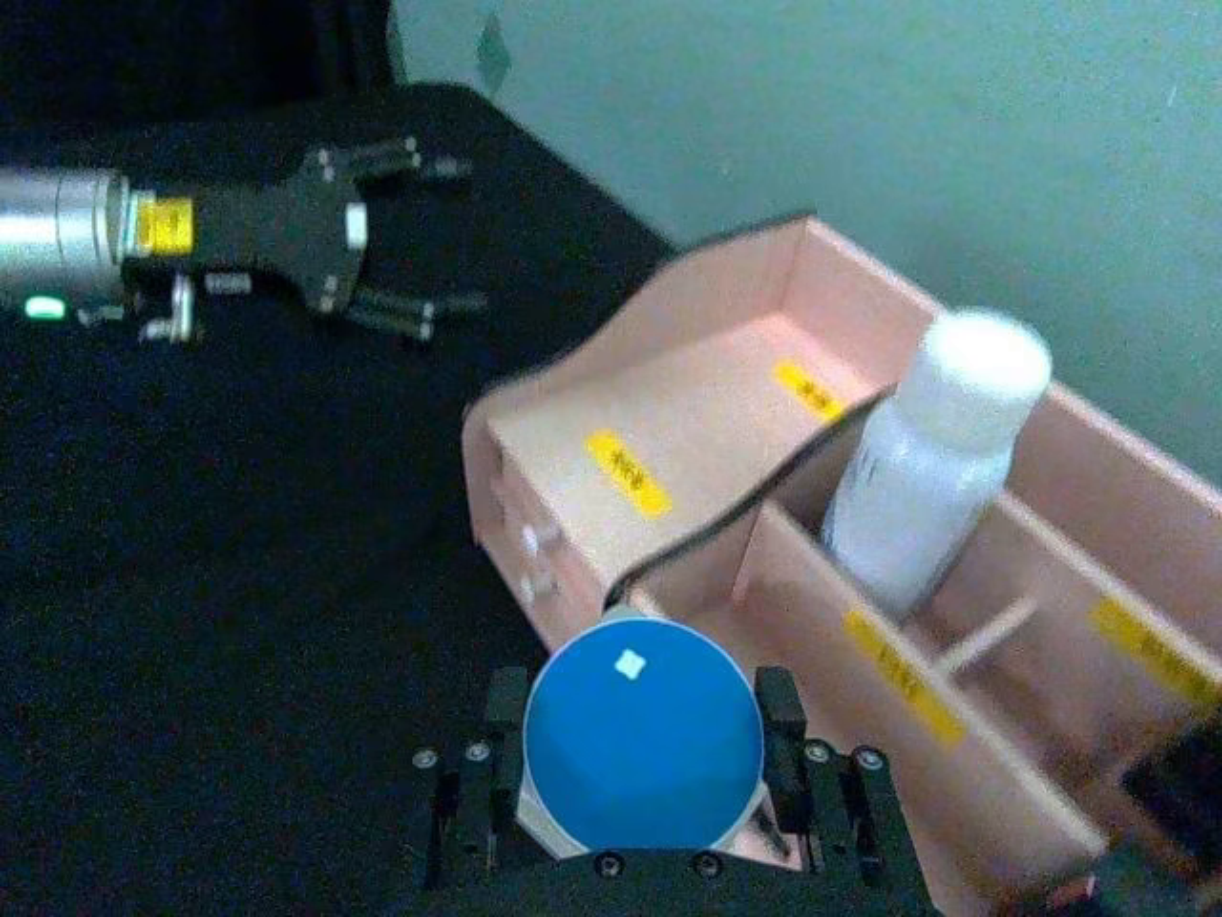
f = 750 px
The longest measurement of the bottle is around 4 inches.
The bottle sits 9 inches from the camera.
